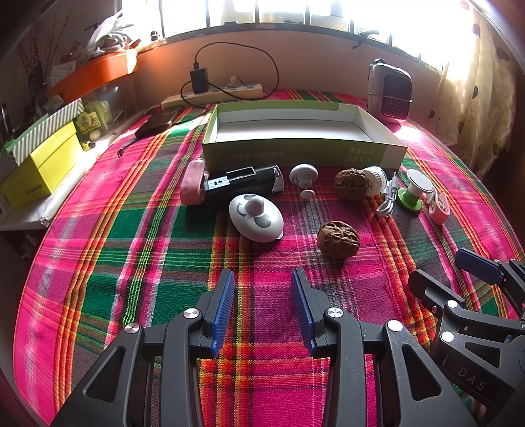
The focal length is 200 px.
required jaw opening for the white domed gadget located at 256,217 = 0.037 m
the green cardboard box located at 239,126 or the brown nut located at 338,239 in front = the brown nut
